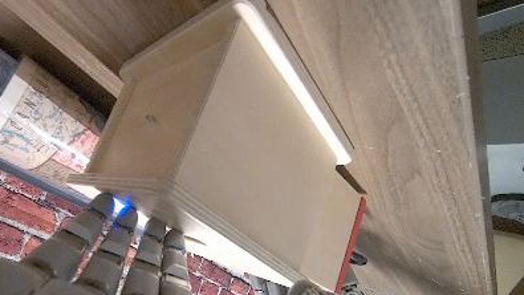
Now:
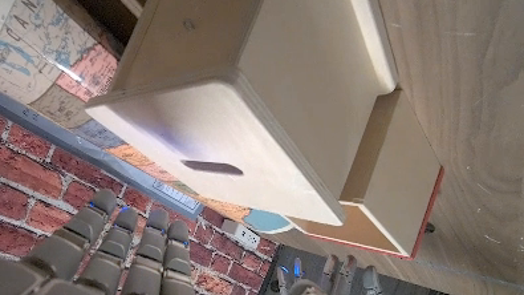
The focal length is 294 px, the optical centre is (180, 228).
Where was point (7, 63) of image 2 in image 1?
[9, 143]
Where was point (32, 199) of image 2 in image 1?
[27, 235]
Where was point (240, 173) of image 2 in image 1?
[204, 244]
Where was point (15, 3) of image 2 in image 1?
[18, 103]
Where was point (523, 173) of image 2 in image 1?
[442, 238]
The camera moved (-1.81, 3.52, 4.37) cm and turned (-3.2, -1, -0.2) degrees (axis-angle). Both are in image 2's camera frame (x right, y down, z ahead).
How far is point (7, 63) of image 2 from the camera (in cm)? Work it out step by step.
In image 1: (9, 143)
Lens distortion: small, but non-square pixels can throw off triangulation
Depth ≈ 25.8 cm
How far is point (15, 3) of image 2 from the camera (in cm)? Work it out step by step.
In image 1: (18, 103)
Lens distortion: small, but non-square pixels can throw off triangulation
Depth ≈ 22.3 cm
